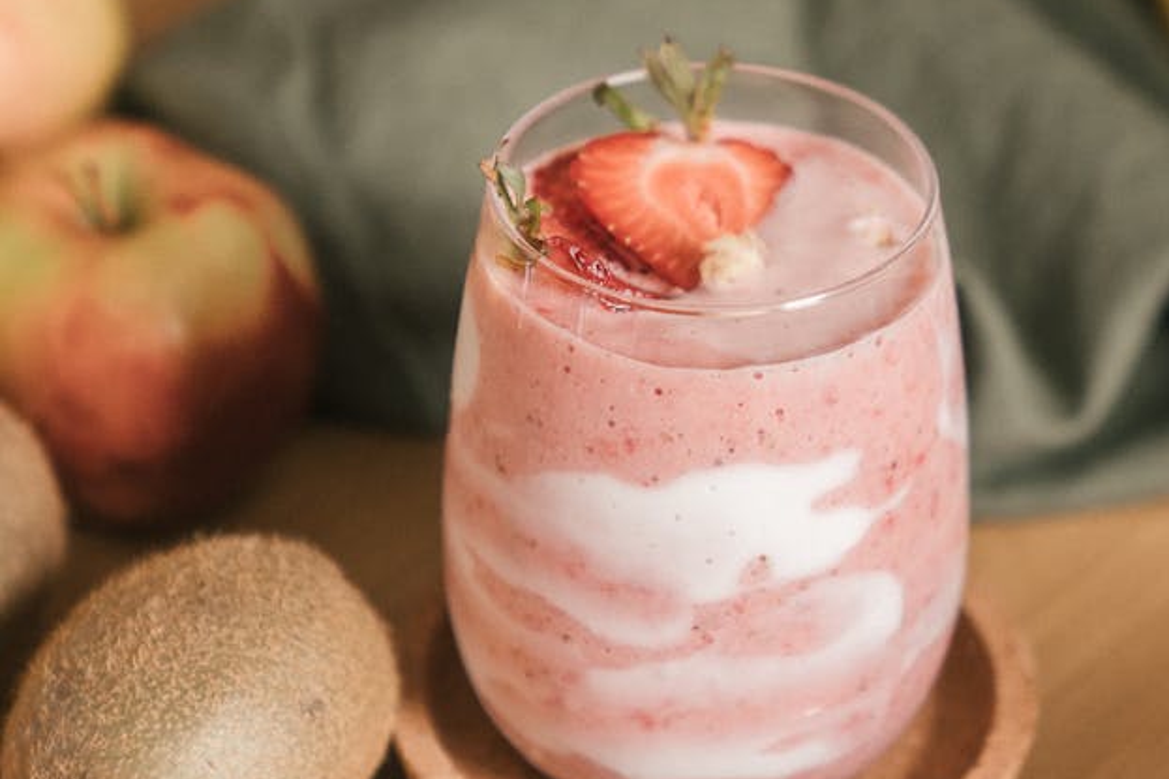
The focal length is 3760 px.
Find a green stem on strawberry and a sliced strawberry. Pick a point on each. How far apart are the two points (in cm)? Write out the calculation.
Green stem on strawberry: at (672, 91), depth ~ 61.4 cm
Sliced strawberry: at (674, 194), depth ~ 60.5 cm
Difference across the image ~ 1.7 cm
Depth difference = 61.4 - 60.5 = 0.9 cm
Straight-line distance = sqrt(difference across the image**2 + depth difference**2) = sqrt(1.7**2 + 0.9**2) = 1.9 cm
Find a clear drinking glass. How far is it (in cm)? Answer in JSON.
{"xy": [715, 477], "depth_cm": 58.6}
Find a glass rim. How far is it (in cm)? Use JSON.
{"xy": [693, 301], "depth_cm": 59.1}
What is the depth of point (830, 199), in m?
0.618
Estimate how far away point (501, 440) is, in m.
0.601
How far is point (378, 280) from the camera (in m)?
0.735
